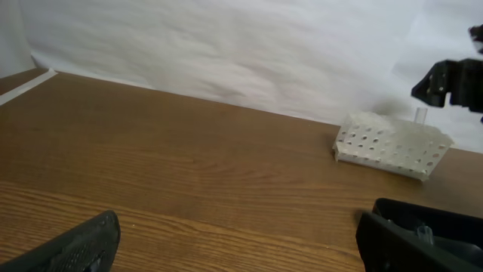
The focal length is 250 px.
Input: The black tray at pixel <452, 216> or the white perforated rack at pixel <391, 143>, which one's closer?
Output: the black tray
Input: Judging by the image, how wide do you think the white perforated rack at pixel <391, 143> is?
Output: 10.0 cm
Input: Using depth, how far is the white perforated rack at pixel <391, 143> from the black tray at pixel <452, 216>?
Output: 15.3 cm
